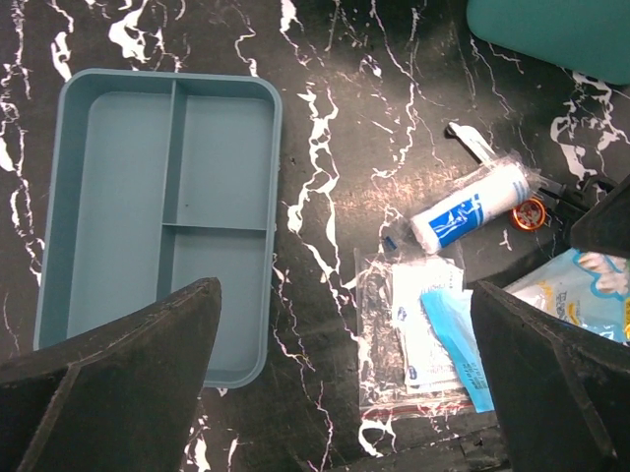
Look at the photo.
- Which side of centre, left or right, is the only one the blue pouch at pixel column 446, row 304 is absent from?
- left
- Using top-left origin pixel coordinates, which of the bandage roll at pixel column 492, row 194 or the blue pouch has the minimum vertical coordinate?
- the bandage roll
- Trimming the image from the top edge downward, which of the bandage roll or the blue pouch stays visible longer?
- the blue pouch
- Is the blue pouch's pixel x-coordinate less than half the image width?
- no
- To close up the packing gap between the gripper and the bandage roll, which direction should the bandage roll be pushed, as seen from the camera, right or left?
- left
